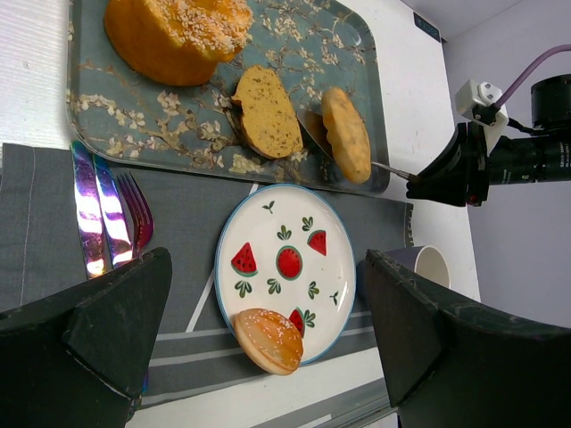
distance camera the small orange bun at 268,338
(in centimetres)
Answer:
approx. 32.4 centimetres
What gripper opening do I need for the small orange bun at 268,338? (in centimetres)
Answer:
approx. 5.0 centimetres
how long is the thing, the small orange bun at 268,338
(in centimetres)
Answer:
approx. 7.9 centimetres
